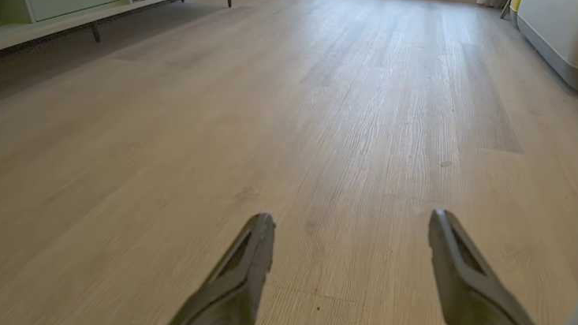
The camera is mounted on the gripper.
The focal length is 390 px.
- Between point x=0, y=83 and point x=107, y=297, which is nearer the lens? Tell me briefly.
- I'd say point x=107, y=297.
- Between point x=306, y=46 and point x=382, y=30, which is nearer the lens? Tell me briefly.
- I'd say point x=306, y=46.
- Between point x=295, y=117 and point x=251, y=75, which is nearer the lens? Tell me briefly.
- I'd say point x=295, y=117.
